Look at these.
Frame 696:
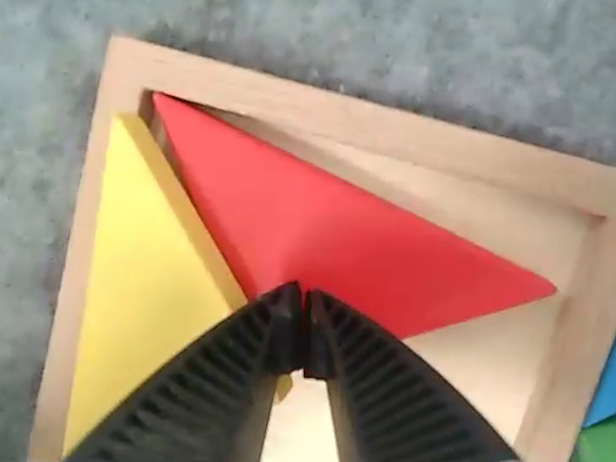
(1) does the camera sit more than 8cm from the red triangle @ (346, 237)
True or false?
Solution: true
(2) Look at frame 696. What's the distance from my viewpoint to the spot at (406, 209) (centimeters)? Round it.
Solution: 12cm
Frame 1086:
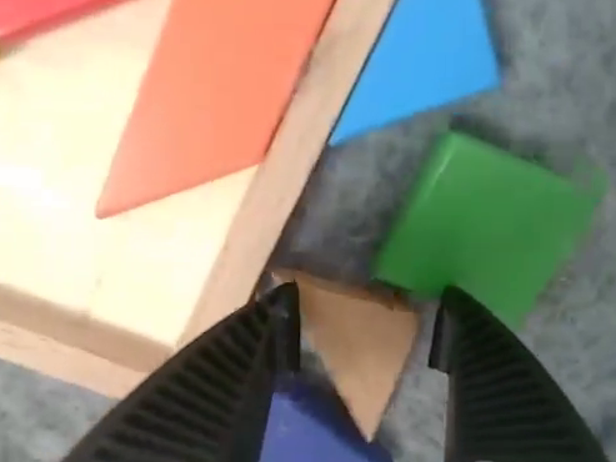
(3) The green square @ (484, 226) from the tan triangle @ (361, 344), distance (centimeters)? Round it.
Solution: 4cm
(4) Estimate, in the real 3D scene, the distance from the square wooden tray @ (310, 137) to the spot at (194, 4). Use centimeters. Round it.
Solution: 3cm
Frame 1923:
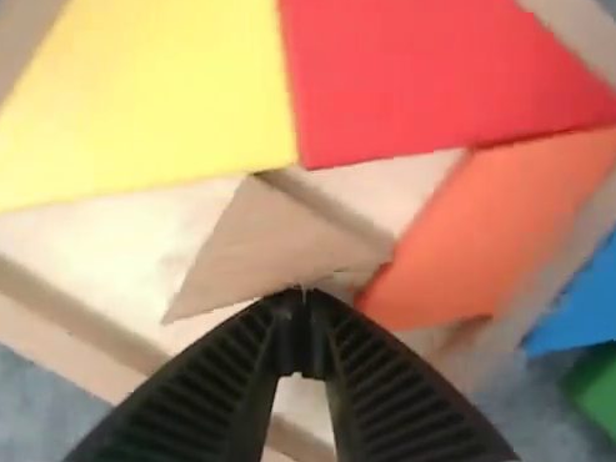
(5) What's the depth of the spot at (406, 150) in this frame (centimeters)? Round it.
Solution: 11cm
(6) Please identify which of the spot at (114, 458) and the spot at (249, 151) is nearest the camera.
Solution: the spot at (114, 458)
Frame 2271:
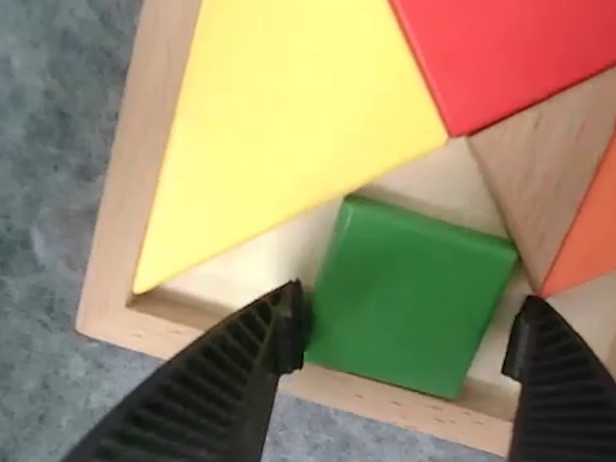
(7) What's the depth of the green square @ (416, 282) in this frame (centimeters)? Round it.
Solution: 11cm
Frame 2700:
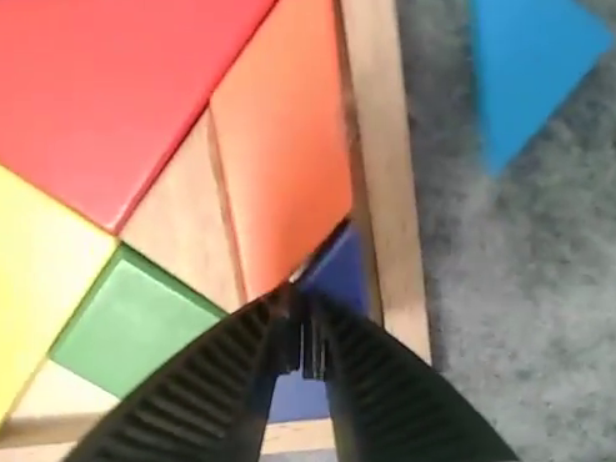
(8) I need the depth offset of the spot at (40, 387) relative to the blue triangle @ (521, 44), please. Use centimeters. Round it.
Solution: 5cm
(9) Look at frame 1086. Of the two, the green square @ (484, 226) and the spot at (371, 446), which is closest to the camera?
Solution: the green square @ (484, 226)
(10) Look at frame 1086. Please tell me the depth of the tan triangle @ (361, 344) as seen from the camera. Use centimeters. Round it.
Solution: 12cm
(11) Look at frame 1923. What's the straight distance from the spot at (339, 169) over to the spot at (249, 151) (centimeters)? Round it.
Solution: 2cm
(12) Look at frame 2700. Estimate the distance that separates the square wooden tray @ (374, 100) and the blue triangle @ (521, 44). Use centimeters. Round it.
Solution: 3cm
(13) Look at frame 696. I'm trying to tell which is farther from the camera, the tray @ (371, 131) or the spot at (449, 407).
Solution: the tray @ (371, 131)
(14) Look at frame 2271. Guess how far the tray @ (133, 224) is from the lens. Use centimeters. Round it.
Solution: 11cm
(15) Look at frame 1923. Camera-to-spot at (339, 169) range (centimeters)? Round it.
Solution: 11cm
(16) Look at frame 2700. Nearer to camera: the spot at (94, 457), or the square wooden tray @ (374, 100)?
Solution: the spot at (94, 457)
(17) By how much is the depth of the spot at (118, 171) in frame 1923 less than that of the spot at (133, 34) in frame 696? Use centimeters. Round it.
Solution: 3cm
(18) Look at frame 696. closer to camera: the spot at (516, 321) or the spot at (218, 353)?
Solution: the spot at (218, 353)
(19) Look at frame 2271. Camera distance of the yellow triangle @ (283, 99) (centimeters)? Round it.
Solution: 10cm
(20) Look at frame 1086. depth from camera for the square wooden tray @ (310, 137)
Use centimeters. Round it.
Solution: 11cm
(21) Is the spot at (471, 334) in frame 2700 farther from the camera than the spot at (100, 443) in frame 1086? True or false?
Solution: true
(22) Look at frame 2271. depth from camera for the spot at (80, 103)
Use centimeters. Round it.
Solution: 11cm
